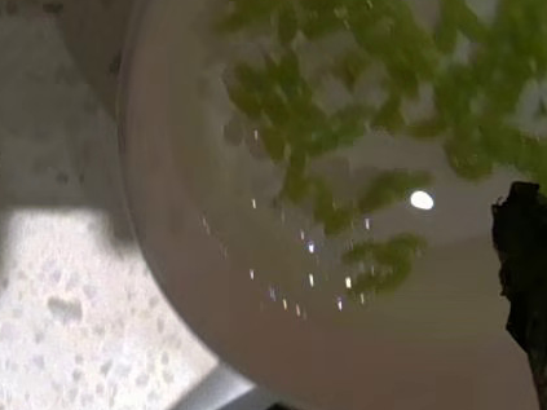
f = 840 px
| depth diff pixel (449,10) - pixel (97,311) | -3 cm |
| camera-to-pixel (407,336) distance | 17 cm |
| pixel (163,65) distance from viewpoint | 15 cm |
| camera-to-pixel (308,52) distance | 15 cm |
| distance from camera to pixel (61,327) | 19 cm |
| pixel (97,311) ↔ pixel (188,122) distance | 6 cm |
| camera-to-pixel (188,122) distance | 15 cm |
